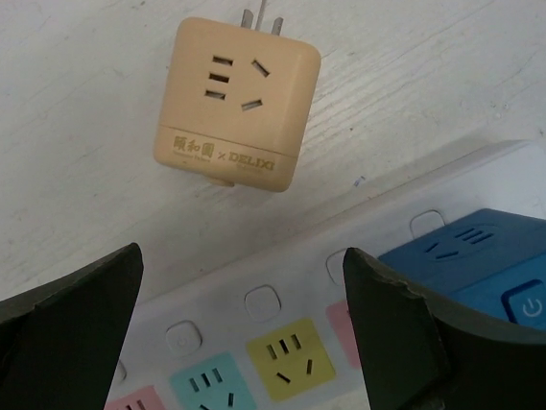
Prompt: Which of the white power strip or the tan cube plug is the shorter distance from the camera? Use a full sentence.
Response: Of the white power strip and the tan cube plug, the shallower in depth is the tan cube plug.

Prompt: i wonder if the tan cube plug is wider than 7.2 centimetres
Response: no

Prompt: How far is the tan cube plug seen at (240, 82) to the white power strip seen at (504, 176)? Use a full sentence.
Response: The tan cube plug seen at (240, 82) and the white power strip seen at (504, 176) are 12.3 centimetres apart.

